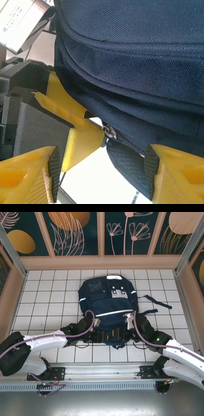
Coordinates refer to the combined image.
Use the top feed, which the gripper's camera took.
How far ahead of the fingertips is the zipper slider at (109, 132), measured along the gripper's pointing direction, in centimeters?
5.5cm.
